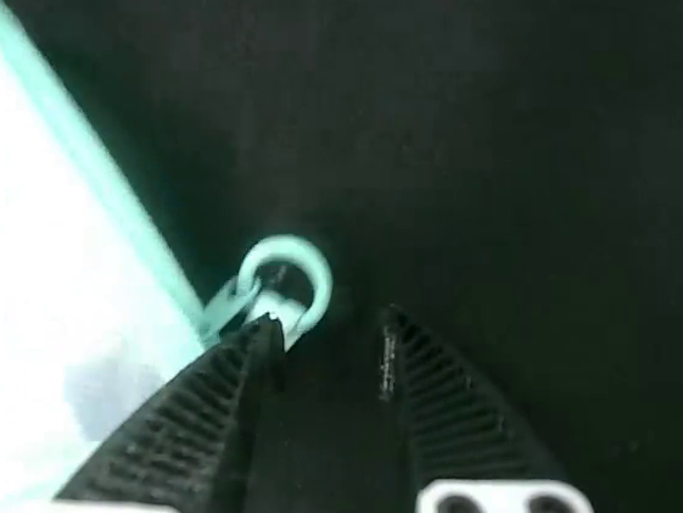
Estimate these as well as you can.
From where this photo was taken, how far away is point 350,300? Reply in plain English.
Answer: Roughly 14.9cm from the viewpoint.
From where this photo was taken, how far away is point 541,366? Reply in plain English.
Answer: Roughly 15.2cm from the viewpoint.
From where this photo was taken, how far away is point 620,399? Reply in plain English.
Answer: Roughly 15.4cm from the viewpoint.
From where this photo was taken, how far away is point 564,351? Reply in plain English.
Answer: Roughly 15.3cm from the viewpoint.
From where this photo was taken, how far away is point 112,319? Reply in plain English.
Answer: Roughly 14.3cm from the viewpoint.
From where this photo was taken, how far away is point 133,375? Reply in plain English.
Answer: Roughly 14.3cm from the viewpoint.
